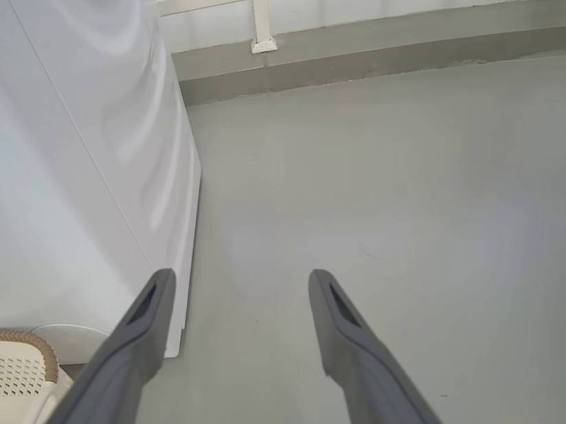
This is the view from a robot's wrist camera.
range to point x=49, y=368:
0.286 m
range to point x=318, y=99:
0.893 m
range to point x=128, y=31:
0.356 m
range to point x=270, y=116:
0.862 m
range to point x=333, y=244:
0.557 m
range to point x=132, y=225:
0.314 m
